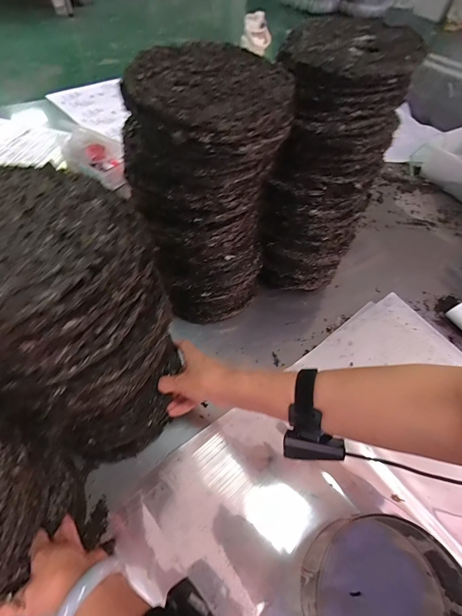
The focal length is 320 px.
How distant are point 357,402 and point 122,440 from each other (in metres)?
0.305

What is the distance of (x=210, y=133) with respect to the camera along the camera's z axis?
342 mm

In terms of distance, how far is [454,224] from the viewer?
101.1cm

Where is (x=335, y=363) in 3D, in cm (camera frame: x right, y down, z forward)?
(19.9, 10.6, 61.9)

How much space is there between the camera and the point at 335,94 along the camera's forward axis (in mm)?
431

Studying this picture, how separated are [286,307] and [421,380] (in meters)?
0.469

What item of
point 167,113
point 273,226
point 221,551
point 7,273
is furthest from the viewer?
point 273,226

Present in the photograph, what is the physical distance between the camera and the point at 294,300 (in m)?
0.760

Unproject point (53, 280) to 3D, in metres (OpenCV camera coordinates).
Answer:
(-0.123, -0.019, 0.225)

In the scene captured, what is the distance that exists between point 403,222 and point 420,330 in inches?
17.63

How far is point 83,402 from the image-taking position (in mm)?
308

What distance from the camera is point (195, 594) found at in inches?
13.25

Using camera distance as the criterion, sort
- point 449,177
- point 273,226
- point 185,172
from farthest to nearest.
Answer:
point 449,177
point 273,226
point 185,172

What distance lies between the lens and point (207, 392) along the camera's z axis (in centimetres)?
40.0

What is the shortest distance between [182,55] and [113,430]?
19.43 inches

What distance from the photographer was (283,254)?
2.114ft

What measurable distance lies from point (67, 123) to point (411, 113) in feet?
4.545

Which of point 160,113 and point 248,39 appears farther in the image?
point 248,39

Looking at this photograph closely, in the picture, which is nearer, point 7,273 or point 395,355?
point 7,273

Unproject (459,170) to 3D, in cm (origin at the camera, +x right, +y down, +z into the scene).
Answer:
(79.6, -47.8, 112.6)

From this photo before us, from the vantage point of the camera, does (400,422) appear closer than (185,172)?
Yes

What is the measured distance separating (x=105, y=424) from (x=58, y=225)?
10.47 inches

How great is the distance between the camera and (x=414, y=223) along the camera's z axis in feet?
3.282
